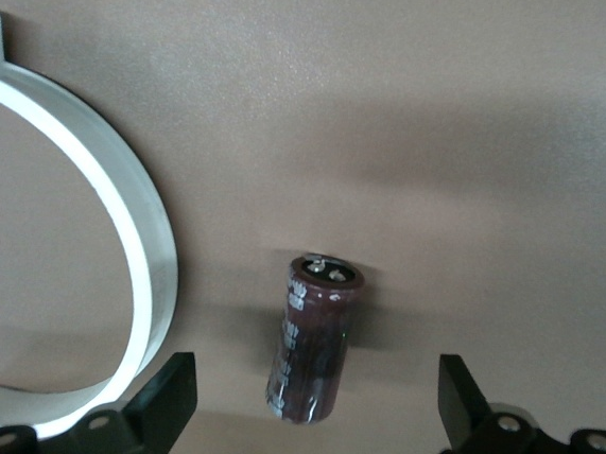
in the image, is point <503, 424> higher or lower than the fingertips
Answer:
Lower.
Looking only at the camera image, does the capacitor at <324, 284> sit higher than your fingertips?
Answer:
Yep.
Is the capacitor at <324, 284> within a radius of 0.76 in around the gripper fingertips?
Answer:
Nope.
